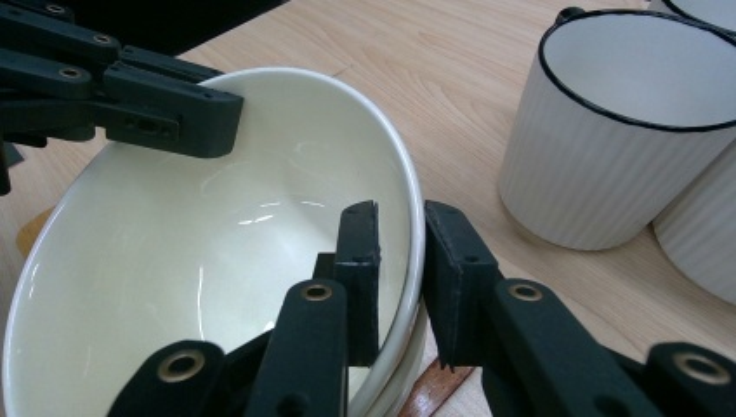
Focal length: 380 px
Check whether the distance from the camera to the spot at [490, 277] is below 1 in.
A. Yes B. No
B
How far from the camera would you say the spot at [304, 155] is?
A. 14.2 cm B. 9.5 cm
A
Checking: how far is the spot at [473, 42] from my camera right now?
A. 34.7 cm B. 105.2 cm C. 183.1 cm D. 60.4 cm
A
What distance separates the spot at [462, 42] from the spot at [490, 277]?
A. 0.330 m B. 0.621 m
A
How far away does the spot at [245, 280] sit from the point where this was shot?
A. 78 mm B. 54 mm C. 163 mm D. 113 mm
C
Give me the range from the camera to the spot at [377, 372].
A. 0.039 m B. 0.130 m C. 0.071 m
C
